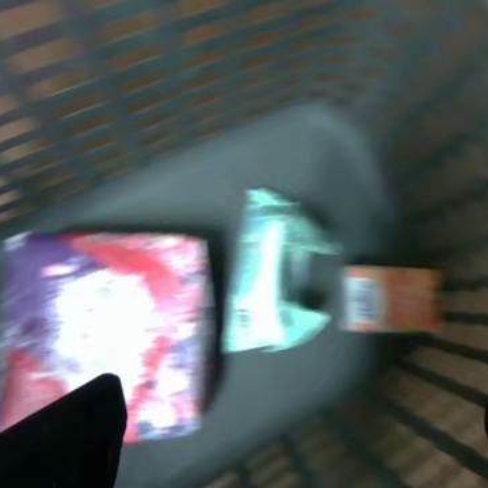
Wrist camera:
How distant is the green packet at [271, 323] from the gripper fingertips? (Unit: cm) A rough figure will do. approx 22 cm
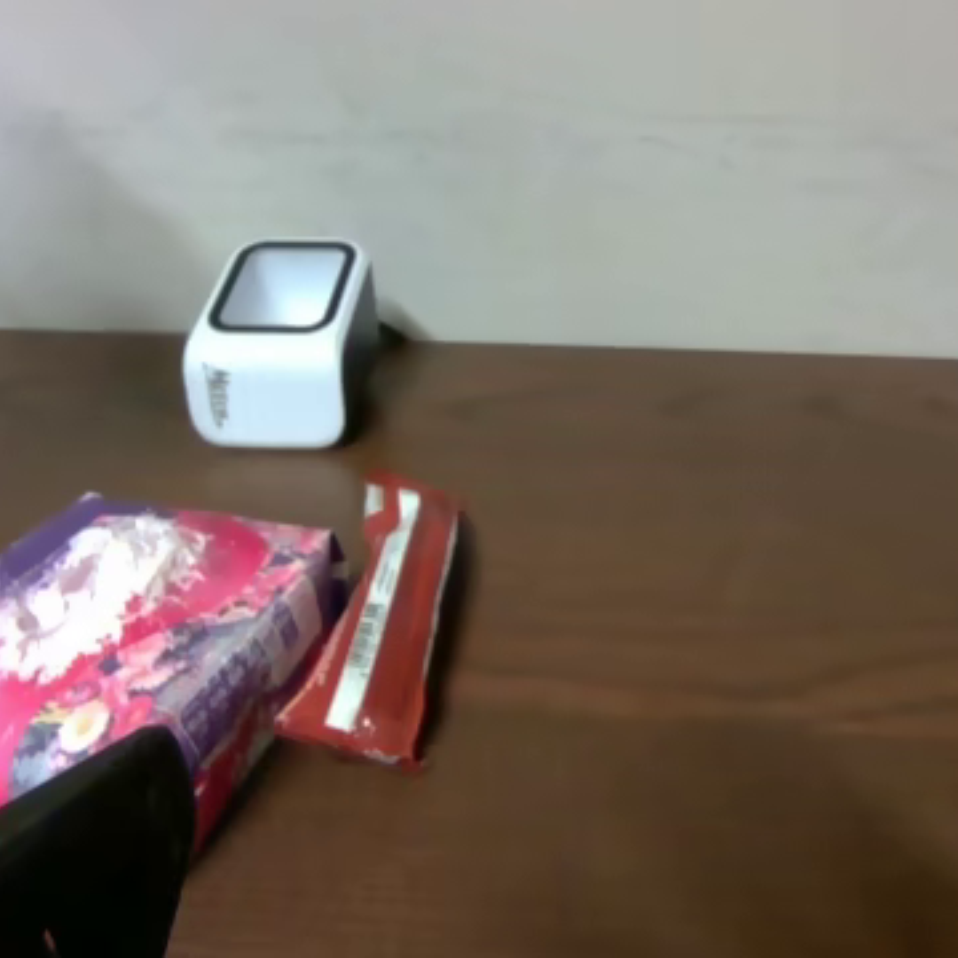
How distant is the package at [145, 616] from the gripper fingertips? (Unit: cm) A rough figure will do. approx 24 cm
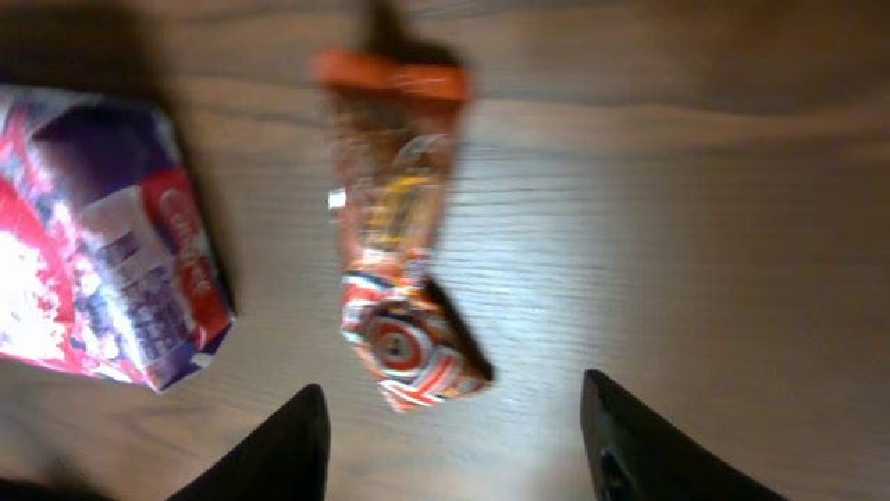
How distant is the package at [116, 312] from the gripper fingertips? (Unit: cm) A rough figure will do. approx 15 cm
